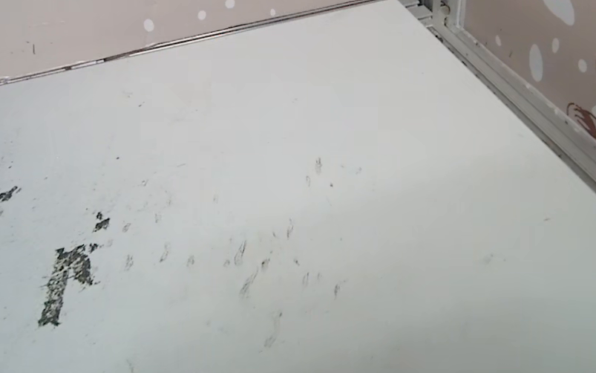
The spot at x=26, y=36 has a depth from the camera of 450 millimeters.
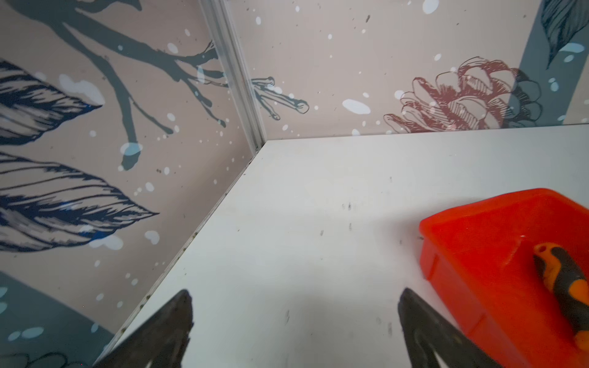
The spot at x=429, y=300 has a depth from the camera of 200 millimeters.
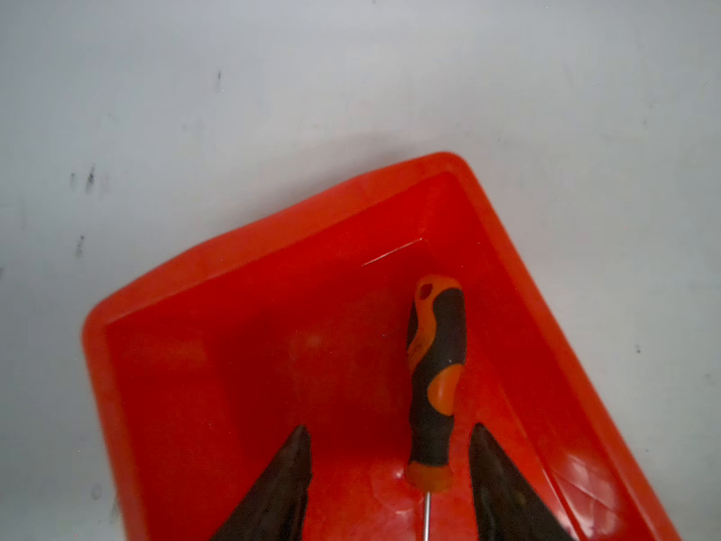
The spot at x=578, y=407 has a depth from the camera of 87 millimeters.
